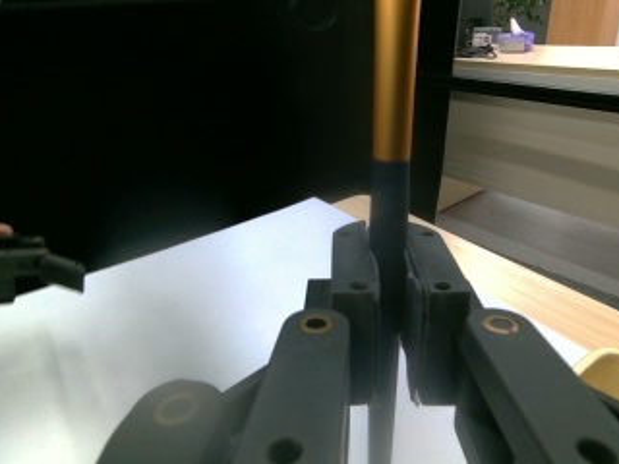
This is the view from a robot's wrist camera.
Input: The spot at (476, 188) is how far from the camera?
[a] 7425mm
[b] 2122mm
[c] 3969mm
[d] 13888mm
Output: b
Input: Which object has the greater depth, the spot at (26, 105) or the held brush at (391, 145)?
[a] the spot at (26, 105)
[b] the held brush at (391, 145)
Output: a
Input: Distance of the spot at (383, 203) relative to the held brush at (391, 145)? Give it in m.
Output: 0.011m
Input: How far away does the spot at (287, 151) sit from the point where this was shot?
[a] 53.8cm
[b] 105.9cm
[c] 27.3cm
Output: b
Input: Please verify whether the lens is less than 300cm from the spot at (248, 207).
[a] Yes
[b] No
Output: a
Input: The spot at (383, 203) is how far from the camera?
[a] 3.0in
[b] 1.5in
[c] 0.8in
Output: a
